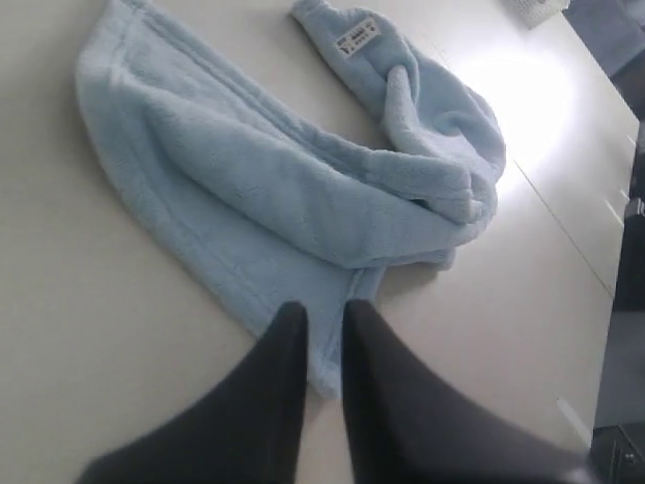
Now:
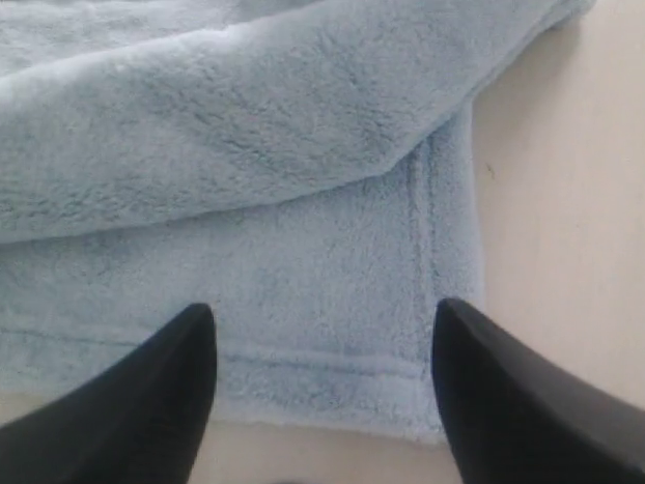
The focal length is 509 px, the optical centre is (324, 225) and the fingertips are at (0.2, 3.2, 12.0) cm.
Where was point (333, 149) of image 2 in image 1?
[340, 241]
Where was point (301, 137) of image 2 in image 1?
[337, 227]
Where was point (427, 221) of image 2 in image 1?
[349, 300]
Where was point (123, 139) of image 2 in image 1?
[279, 182]
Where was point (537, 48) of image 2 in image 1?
[417, 268]
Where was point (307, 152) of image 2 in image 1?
[334, 235]
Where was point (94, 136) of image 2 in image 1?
[268, 173]
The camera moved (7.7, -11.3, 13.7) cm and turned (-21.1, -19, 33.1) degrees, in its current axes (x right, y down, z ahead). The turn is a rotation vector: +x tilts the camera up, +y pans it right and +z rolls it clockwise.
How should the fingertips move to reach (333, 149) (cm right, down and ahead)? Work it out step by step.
Same point in image 1: (340, 241)
Lens distortion: small
Corrected for the turn = (340, 241) rotated by (21.1, 19, -33.1) degrees = (464, -16)
Parallax in y = -16 - 149 = -165 px
Pixels from centre = -16 - 225 = -241 px
Depth = (focal length * move down - pixels from centre * move ahead) / parallax = (509 * (-11.3) - (-241) * 13.7) / (-165) = (-5751.7 - (-3301.7)) / (-165) = -2450 / (-165) = 14.8 cm
Right of the camera = (x - centre x) * depth / focal length = (333 - 324) * 14.8 / 509 = 0.3 cm
Down from the camera = (y - centre y) * depth / focal length = (149 - 225) * 14.8 / 509 = -2.2 cm
Offset = (right, down, depth) - fingertips = (0.3, -2.2, 14.8) - (0.2, 3.2, 12.0) = (0.1, -5.4, 2.8) cm
Between the fingers? no
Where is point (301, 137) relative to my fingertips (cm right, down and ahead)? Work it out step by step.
Same point in image 1: (337, 227)
Lens distortion: small
Corrected for the turn = (337, 227) rotated by (21.1, 19, -33.1) degrees = (453, -28)
Parallax in y = -28 - 137 = -165 px
Pixels from centre = -28 - 225 = -253 px
Depth = (focal length * move down - pixels from centre * move ahead) / parallax = (509 * (-11.3) - (-253) * 13.7) / (-165) = (-5751.7 - (-3466.1)) / (-165) = -2285.6 / (-165) = 13.9 cm
Right of the camera = (x - centre x) * depth / focal length = (301 - 324) * 13.9 / 509 = -0.6 cm
Down from the camera = (y - centre y) * depth / focal length = (137 - 225) * 13.9 / 509 = -2.4 cm
Offset = (right, down, depth) - fingertips = (-0.6, -2.4, 13.9) - (0.2, 3.2, 12.0) = (-0.8, -5.6, 1.9) cm
Between the fingers? no
